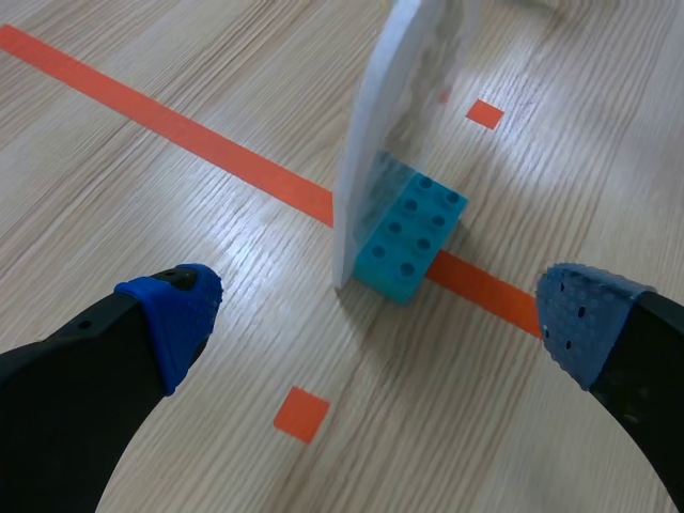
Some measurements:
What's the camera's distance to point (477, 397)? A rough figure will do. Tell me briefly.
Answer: Around 20 centimetres.
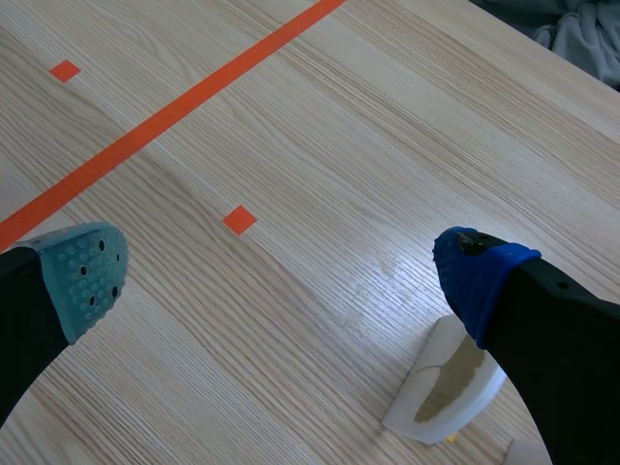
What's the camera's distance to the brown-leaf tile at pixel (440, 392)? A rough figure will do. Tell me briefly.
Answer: Around 21 centimetres.
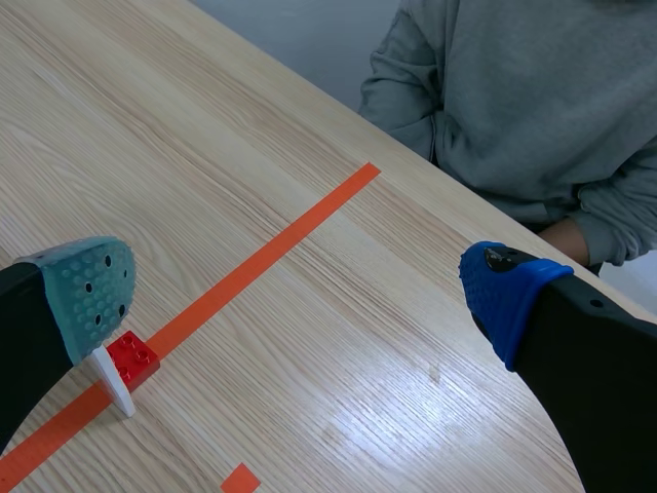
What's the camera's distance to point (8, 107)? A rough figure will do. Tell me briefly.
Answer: Around 42 centimetres.
